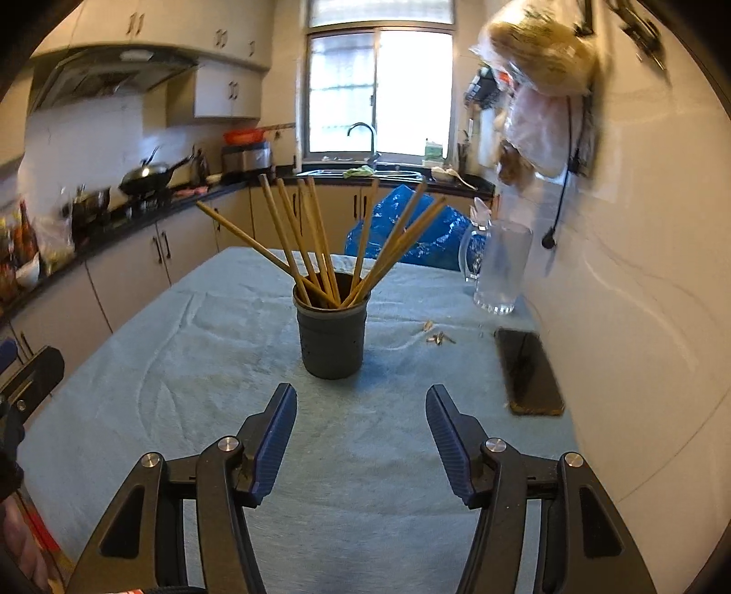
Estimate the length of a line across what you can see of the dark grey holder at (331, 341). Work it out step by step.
Physical size ≈ 7.2 cm
Opposite edges: (298, 331), (364, 336)
Size in pixels = √((364 − 298)² + (336 − 331)²) = 66 px
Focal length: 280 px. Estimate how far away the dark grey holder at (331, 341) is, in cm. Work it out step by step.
Distance = focal length × physical size / size in pixels = 280 × 7.2 / 66 = 30.5 cm
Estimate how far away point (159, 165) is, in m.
1.00
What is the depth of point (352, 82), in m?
1.58
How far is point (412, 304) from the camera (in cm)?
46.3
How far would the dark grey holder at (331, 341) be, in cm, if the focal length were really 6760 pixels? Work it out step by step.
Distance = focal length × physical size / size in pixels = 6760 × 7.2 / 66 = 737.5 cm
